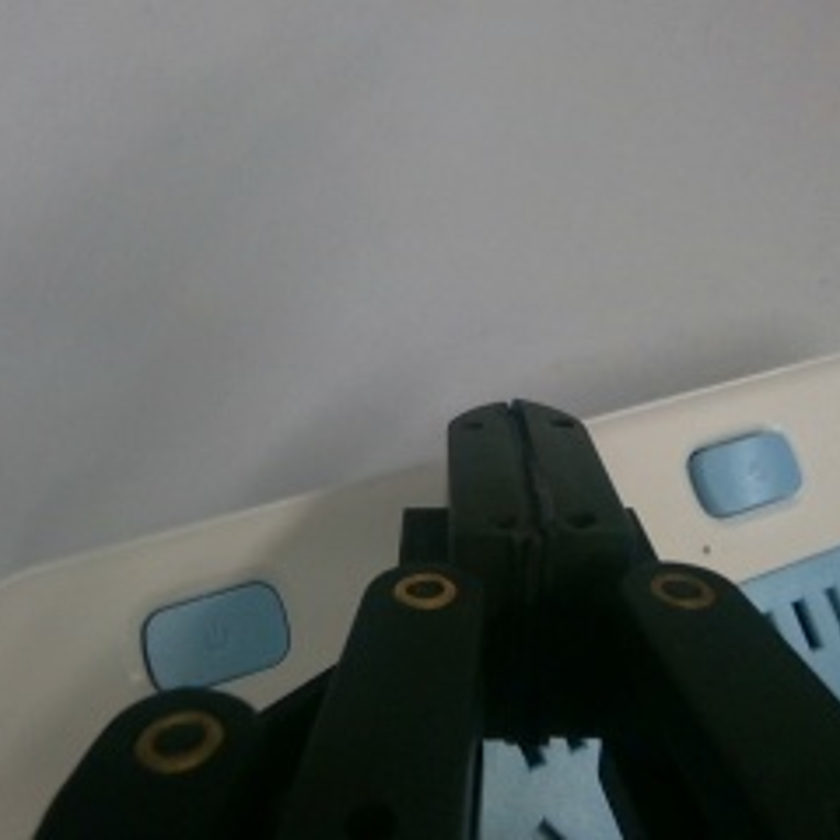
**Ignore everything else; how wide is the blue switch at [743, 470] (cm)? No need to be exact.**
About 1 cm

